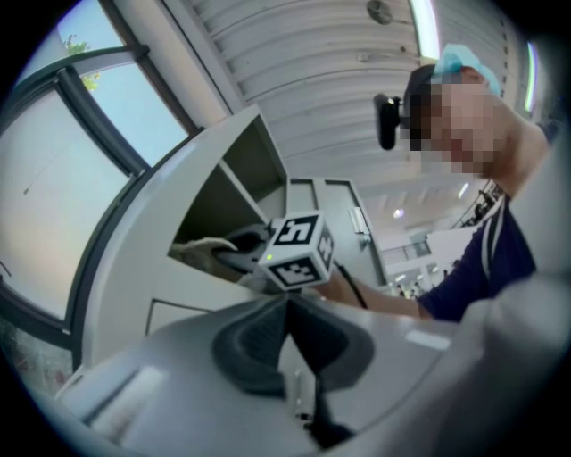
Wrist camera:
Depth of point (326, 278) from the viewer? A rough figure will do. Spell it out. Answer: Fifteen centimetres.
How far is point (299, 126) from me, looking through this camera? A rough figure will do. Spell it out. Answer: One hundred eighteen centimetres.
How far back is point (298, 120) relative to point (331, 257), as seen by the camera? A rough figure will do. Spell it out. Answer: Ninety-six centimetres.
What's the depth to point (186, 128)? A rough figure will do. Spell it out. Answer: Eighty centimetres.
quick q: point (260, 184) under 30 centimetres from the cam? True or false? Answer: False.
Estimate depth: point (222, 110). A rough figure will do. Spell it out. Answer: Seventy-eight centimetres.
how far away is point (260, 184) from point (326, 278)
A rough figure will do. Spell it out. Answer: Forty-four centimetres.
